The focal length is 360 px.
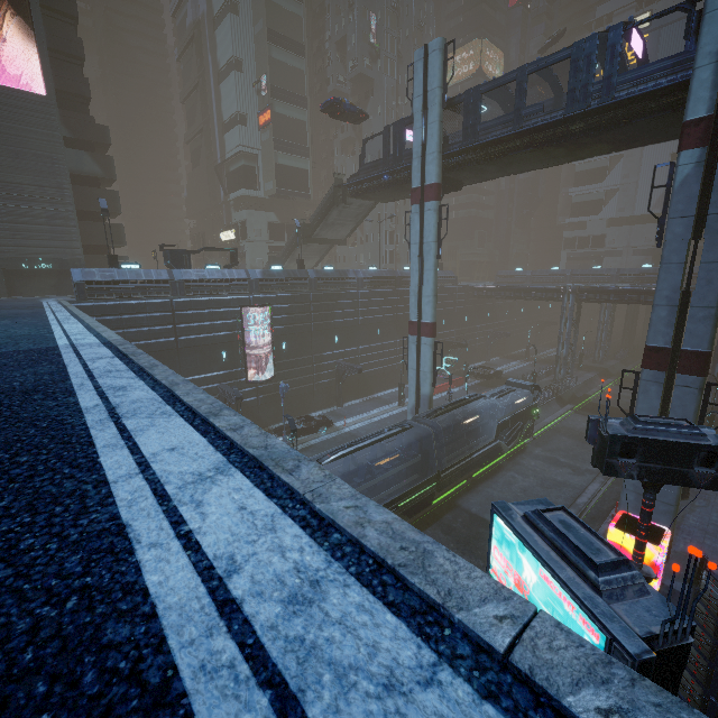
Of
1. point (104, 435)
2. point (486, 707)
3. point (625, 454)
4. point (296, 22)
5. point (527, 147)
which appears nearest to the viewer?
point (486, 707)

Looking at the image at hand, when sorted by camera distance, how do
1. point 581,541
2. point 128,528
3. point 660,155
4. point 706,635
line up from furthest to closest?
point 660,155, point 706,635, point 581,541, point 128,528

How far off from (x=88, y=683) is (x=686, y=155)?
2125 centimetres

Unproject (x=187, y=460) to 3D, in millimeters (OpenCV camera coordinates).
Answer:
(-1234, 732, 2590)

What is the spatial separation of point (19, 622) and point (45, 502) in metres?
0.94

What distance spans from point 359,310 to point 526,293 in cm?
2302

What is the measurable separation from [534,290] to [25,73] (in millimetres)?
63681

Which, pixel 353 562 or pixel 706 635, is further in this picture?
pixel 706 635

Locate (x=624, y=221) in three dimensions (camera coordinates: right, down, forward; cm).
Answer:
(5298, -2744, 7169)

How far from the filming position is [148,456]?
2664 mm

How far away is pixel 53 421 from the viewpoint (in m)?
3.34

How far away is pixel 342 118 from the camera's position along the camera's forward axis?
31453 millimetres

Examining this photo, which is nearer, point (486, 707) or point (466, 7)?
point (486, 707)

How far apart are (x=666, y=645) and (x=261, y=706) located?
5.42 metres

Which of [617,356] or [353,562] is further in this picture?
[617,356]

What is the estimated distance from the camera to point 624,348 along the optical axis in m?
65.7

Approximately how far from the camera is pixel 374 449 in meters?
19.9

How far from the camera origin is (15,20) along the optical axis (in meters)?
38.8

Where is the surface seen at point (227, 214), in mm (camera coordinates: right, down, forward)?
(-19266, -21069, 52469)

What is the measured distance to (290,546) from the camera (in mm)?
1771

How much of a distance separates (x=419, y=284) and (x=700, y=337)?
49.2ft

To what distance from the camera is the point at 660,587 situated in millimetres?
15688

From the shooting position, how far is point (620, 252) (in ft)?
231
